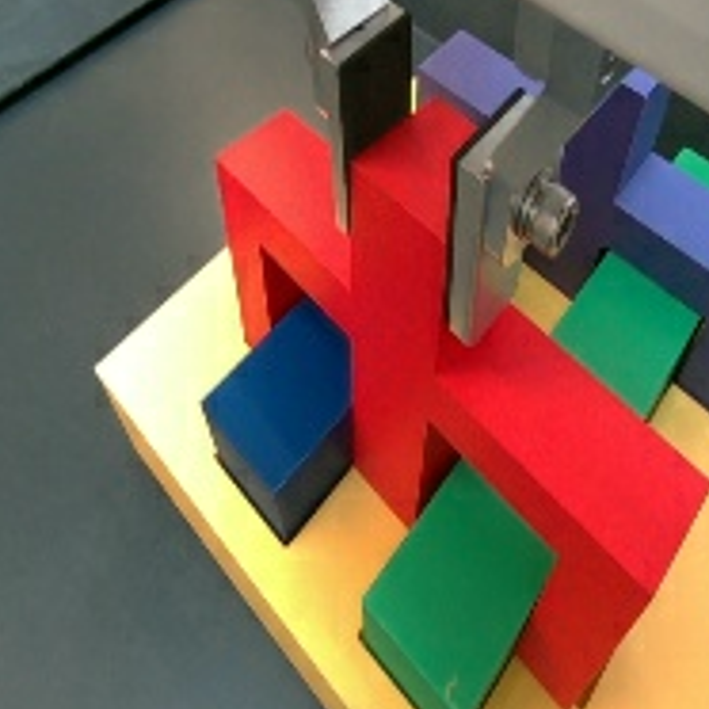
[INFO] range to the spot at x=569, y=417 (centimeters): 13.8
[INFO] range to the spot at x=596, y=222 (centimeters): 22.0
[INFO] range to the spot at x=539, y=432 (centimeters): 13.7
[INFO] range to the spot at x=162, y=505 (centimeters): 27.0
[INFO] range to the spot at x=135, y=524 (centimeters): 26.6
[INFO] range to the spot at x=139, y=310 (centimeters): 32.1
